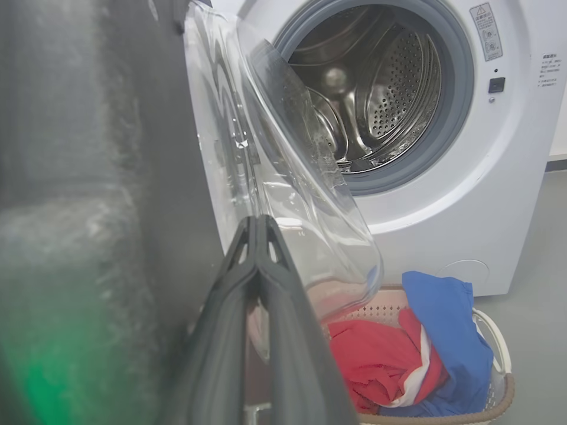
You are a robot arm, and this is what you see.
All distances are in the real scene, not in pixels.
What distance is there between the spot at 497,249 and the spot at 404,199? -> 22.1 centimeters.
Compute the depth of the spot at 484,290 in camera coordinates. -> 64.4 centimeters.
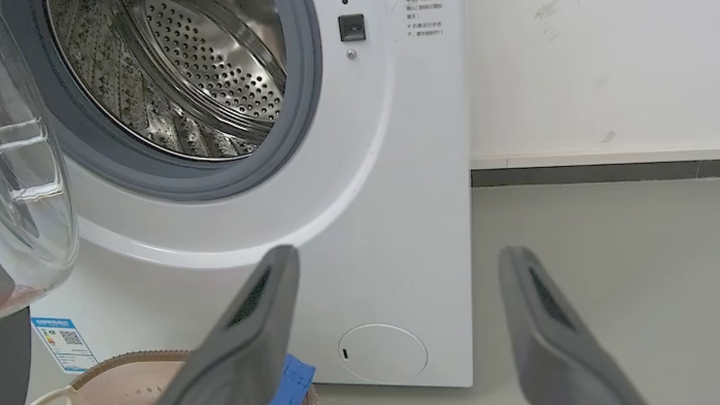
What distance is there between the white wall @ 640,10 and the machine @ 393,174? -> 70.0 centimeters.
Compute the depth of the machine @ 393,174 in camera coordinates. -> 49.3 centimeters.
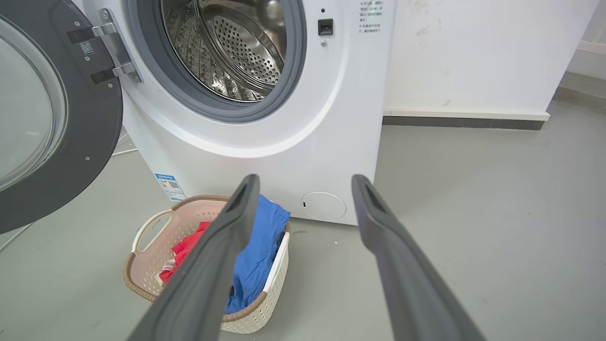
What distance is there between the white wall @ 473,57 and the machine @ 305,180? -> 76.2 centimeters.
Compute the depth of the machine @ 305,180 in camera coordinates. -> 53.5 centimeters.
